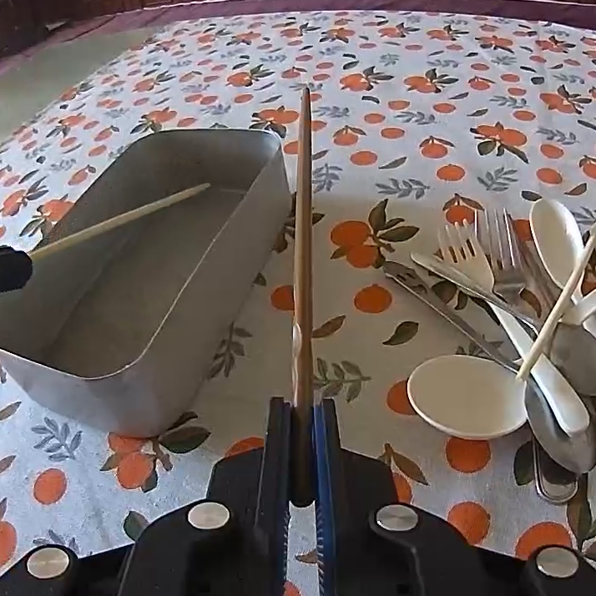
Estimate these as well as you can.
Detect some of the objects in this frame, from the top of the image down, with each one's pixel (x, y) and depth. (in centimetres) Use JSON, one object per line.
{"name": "white plastic fork", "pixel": [460, 247], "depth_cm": 30.8}
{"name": "metal fork", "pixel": [512, 276], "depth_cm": 28.5}
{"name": "white plastic spoon", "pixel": [461, 396], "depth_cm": 21.5}

